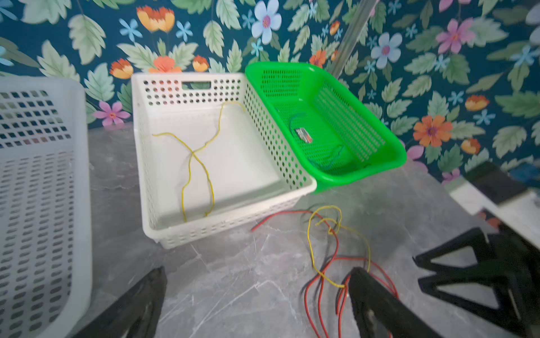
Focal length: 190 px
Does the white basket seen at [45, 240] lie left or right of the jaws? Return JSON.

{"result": "left"}

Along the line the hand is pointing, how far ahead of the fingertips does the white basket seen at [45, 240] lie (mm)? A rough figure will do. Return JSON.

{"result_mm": 126}

